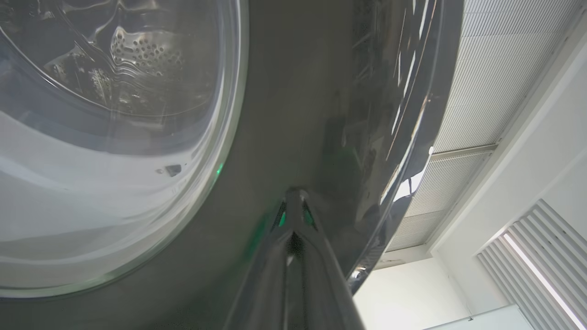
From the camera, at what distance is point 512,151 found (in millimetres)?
1762

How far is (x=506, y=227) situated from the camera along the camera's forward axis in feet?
6.209

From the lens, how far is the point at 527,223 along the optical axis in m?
1.728

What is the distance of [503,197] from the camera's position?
189.6 centimetres

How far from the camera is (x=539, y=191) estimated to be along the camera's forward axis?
160.4cm

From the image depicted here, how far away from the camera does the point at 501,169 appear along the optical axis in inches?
74.31

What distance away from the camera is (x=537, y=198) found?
1.615 metres

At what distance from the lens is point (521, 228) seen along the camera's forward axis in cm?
178.5

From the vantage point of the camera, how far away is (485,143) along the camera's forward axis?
1871 millimetres
